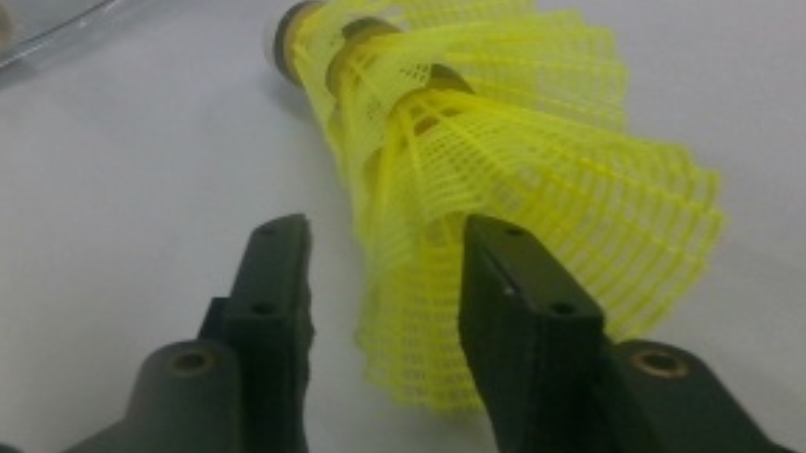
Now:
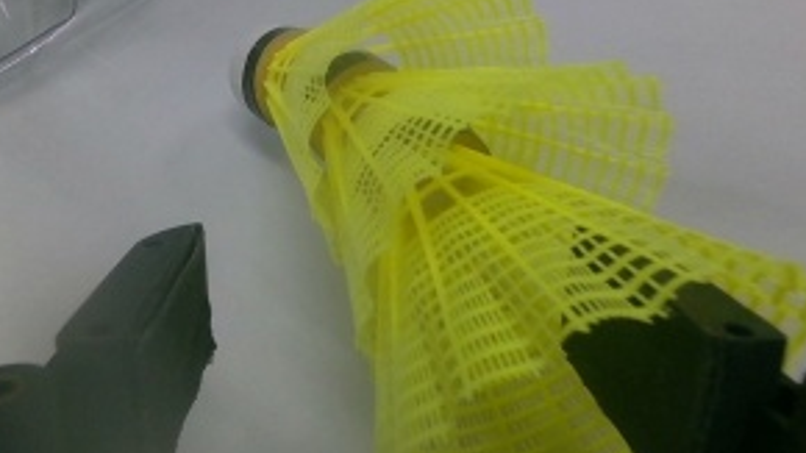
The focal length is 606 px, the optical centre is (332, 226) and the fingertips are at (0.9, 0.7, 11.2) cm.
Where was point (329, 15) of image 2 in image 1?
out of view
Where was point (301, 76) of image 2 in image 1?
[323, 36]
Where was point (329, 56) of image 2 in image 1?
[347, 20]
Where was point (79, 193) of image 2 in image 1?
[126, 140]
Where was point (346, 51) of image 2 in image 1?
[361, 17]
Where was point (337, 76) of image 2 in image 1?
[354, 35]
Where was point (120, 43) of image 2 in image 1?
[167, 16]
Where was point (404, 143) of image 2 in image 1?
[403, 72]
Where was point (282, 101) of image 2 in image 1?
[307, 57]
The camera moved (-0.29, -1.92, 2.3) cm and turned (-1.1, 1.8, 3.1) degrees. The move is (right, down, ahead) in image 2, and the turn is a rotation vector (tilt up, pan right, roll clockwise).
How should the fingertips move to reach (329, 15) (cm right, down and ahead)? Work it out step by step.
Same point in image 1: out of view, so can't triangulate
Depth ≈ 20.1 cm
Right of the camera = (x - centre x) · depth / focal length = (329 - 332) · 20.1 / 606 = -0.1 cm
Down from the camera = (y - centre y) · depth / focal length = (15 - 226) · 20.1 / 606 = -7.0 cm
Offset = (right, down, depth) - fingertips = (-0.1, -7.0, 20.1) - (0.9, 0.7, 11.2) = (-1.0, -7.7, 8.9) cm
Between the fingers? no
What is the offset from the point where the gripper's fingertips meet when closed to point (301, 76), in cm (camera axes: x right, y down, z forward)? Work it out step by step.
Same point in image 1: (323, 36)
Lens distortion: small
Without the rotation = (323, 36) rotated by (1.1, -1.8, -3.1) degrees = (293, 24)
Parallax in y = 24 - 76 = -52 px
Pixels from centre = 24 - 226 = -202 px
Depth = (focal length · move down - pixels from centre · move ahead) / parallax = (606 · (-1.92) - (-202) · 2.3) / (-52) = (-1163.52 - (-464.6)) / (-52) = -698.92 / (-52) = 13.4 cm
Right of the camera = (x - centre x) · depth / focal length = (301 - 332) · 13.4 / 606 = -0.7 cm
Down from the camera = (y - centre y) · depth / focal length = (76 - 226) · 13.4 / 606 = -3.3 cm
Offset = (right, down, depth) - fingertips = (-0.7, -3.3, 13.4) - (0.9, 0.7, 11.2) = (-1.6, -4.0, 2.2) cm
Between the fingers? no
